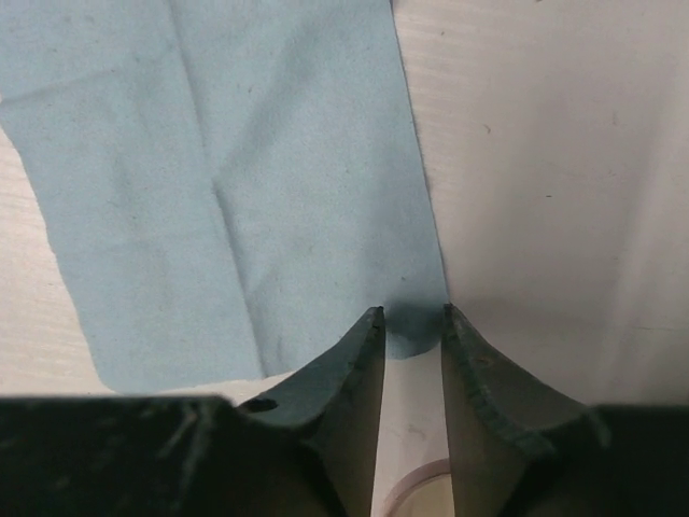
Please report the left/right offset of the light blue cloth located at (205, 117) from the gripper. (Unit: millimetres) left by 65 mm
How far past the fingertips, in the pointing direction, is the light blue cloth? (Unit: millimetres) 48 mm
